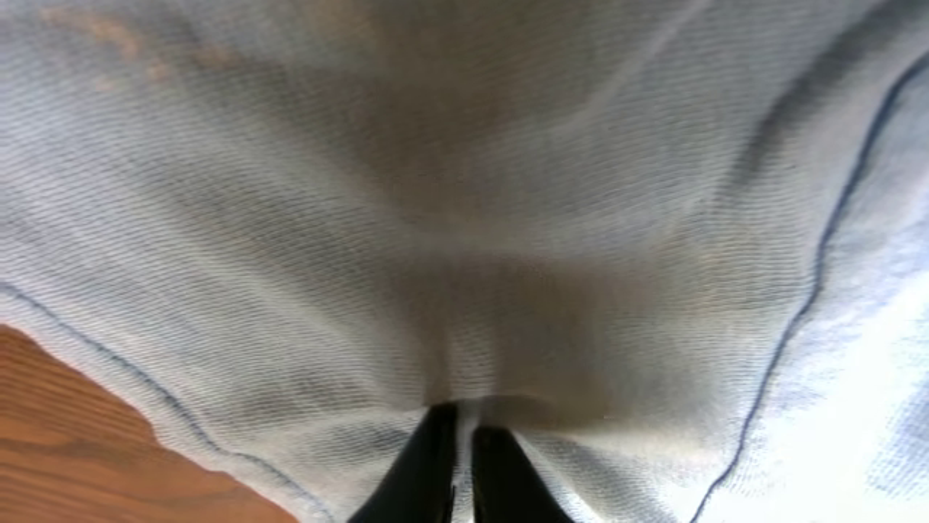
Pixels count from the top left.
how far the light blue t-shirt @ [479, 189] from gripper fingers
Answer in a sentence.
Right now, the light blue t-shirt @ [479, 189] is 5.1 cm from the gripper tips.
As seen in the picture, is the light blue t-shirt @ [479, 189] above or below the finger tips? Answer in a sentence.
The light blue t-shirt @ [479, 189] appears above the finger tips in the picture.
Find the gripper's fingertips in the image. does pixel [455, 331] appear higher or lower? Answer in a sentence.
In the image, pixel [455, 331] appears higher than the gripper's fingertips.
